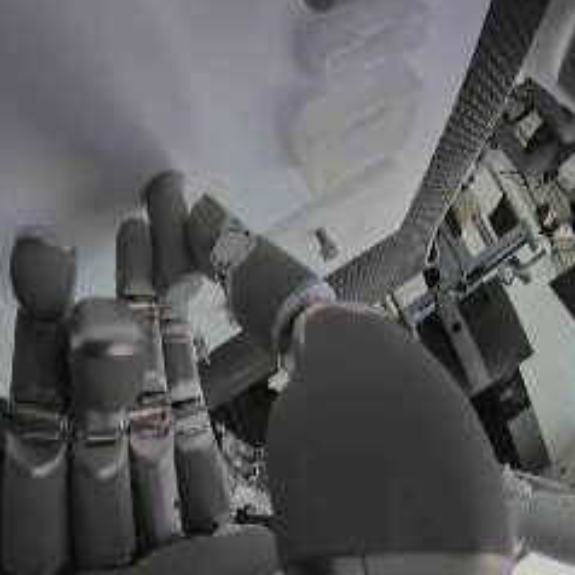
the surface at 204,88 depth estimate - 11 cm.
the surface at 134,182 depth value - 12 cm.
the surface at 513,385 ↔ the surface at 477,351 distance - 260 cm.
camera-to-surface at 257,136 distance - 15 cm.
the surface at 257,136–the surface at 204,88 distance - 4 cm.
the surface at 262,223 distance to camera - 21 cm.
